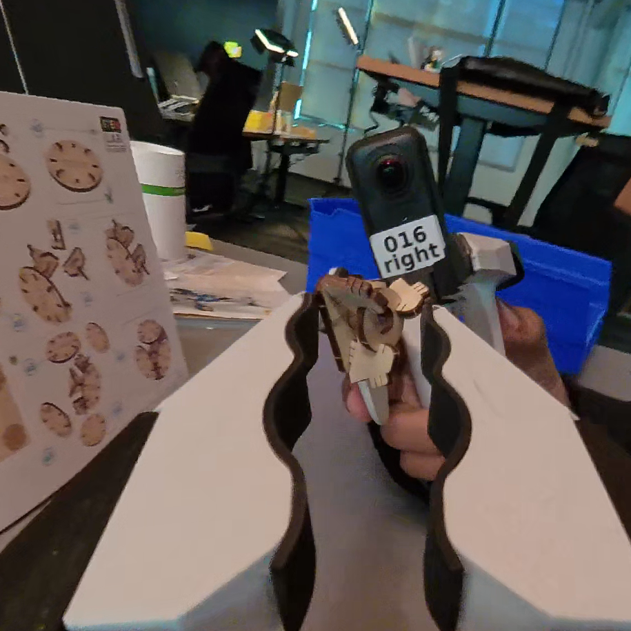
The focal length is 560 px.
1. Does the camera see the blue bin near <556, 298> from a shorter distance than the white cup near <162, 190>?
Yes
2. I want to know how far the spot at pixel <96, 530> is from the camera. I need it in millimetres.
75
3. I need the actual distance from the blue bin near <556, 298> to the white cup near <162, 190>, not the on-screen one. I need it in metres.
0.396
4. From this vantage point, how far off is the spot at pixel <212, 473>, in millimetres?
83
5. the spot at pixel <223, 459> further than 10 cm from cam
No
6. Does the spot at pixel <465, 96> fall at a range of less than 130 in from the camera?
Yes
